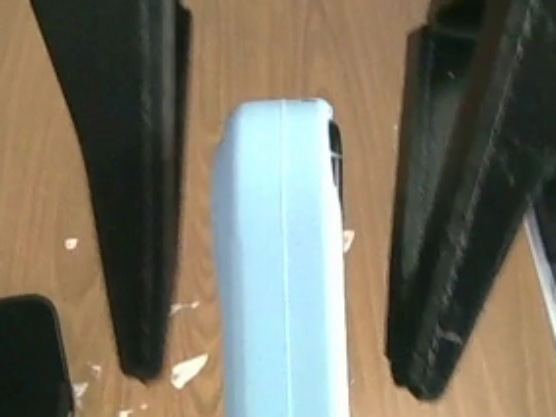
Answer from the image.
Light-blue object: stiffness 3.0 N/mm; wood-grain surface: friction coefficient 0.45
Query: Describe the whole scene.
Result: Two black gripper fingers hang over a brown wood-grain surface, with a light-blue object with rounded corners between them. Small white scraps are scattered on the surface, and part of a dark object with a rounded corner shows at the lower left.
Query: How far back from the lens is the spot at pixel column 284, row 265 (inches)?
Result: 2.9 inches
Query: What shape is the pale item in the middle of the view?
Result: It is a long, upright block shape with rounded corners at its top end.
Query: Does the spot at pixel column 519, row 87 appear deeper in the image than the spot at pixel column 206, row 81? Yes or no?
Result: no
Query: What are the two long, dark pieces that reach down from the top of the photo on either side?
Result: They look like the black fingers of a gripper.
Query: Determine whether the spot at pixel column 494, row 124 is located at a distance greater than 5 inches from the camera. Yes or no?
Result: no
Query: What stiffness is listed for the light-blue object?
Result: The listed stiffness of the light-blue object is 3.0 N/mm.
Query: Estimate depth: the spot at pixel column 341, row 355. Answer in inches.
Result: 2.9 inches
